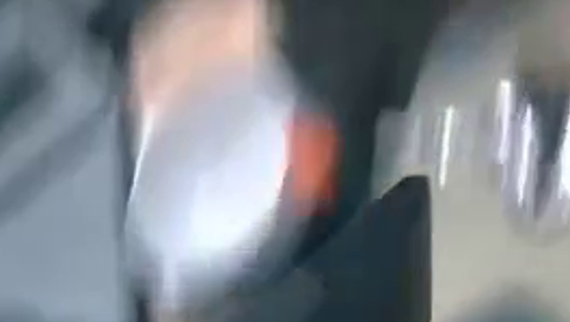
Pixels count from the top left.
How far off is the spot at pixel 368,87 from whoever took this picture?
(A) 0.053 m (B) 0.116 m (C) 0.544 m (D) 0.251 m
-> (D) 0.251 m
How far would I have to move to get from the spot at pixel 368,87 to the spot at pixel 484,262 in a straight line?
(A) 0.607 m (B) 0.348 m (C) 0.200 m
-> (C) 0.200 m
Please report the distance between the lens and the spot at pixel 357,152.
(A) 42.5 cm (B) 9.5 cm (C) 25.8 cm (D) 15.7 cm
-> (C) 25.8 cm
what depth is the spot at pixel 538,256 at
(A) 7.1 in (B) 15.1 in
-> (B) 15.1 in
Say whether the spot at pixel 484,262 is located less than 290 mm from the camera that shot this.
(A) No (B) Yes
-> (A) No
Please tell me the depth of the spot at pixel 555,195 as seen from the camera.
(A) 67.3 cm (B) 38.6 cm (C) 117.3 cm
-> (B) 38.6 cm
